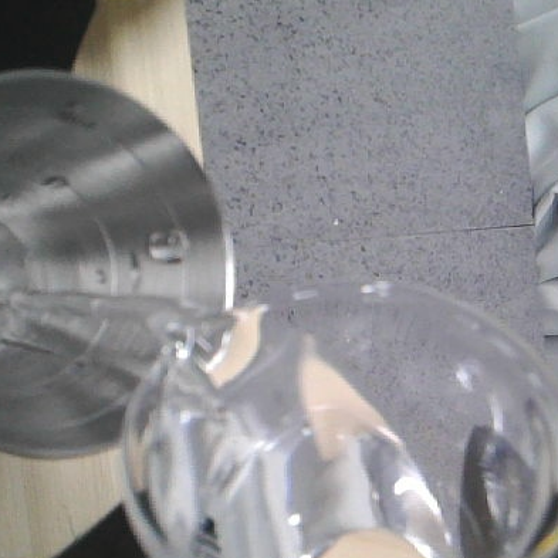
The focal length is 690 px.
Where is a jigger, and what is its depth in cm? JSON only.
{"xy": [41, 185], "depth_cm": 10.3}
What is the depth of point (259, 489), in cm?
9.8
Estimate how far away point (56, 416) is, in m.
0.09
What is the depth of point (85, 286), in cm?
11.1
